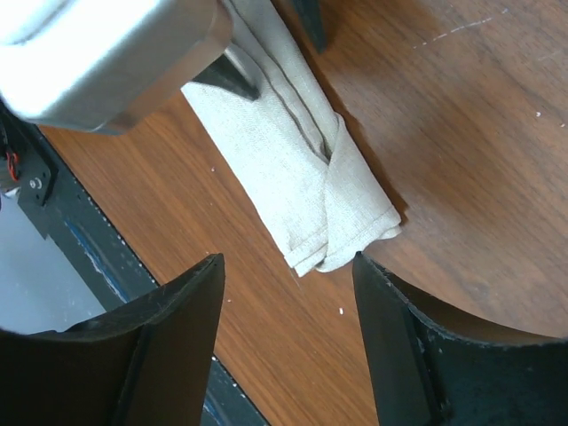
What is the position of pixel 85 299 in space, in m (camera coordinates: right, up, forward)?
(-0.266, -0.105, 0.447)

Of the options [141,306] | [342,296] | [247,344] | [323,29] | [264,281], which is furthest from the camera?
[247,344]

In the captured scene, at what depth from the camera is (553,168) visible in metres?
0.17

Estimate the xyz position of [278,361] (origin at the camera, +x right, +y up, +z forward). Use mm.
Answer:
(-12, -130, 315)

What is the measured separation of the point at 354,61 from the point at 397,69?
2.6 centimetres

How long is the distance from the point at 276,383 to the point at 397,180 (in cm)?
22.3

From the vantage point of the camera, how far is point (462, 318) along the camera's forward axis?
7.9 centimetres

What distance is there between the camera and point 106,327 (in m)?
0.07

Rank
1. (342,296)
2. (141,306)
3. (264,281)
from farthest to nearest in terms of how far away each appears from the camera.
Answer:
(264,281) > (342,296) > (141,306)

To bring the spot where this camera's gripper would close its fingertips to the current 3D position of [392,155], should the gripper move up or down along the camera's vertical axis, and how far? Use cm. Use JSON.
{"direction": "up", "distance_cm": 5.6}

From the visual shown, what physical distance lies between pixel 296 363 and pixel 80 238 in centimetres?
29.7

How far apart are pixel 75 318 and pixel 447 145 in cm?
50.9

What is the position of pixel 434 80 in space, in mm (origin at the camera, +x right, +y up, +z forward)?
(78, 75, 189)

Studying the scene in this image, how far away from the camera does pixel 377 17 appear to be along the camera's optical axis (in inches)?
7.61

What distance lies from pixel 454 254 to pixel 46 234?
1.580 feet

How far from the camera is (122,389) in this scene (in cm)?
6.2

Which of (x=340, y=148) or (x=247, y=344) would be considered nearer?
(x=340, y=148)

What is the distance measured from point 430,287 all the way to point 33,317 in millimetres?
615

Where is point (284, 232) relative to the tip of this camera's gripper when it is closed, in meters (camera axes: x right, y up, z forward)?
(-0.003, 0.008, 0.092)

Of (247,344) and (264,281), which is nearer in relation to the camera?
(264,281)

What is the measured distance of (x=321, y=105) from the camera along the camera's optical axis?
20.8cm

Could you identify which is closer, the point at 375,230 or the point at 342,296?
the point at 375,230

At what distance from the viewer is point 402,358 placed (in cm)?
8.6

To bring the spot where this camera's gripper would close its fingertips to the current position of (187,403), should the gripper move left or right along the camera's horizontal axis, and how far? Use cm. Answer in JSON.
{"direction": "left", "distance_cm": 2.8}

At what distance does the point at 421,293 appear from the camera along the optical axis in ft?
0.32

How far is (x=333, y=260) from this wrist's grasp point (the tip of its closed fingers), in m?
0.08

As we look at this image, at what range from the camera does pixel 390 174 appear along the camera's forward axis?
0.708 ft
